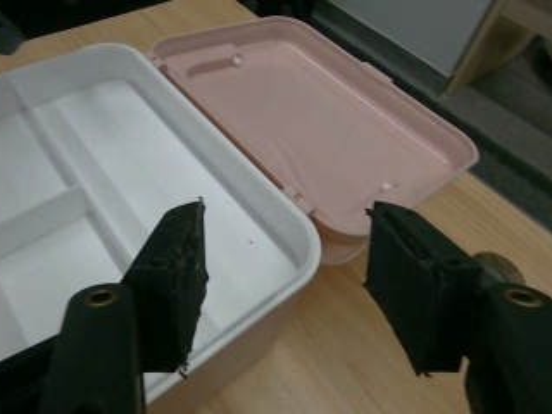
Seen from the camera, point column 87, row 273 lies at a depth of 184 mm.
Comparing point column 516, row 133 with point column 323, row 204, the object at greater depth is point column 516, row 133.
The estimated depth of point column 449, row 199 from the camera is 376 mm.
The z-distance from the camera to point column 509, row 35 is 1432 mm.
